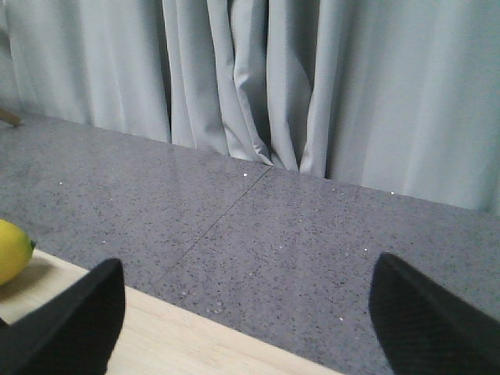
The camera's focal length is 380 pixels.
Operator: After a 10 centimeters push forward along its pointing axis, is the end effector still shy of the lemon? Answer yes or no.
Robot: yes
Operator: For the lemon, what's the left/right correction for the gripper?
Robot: left by 20.0 centimeters
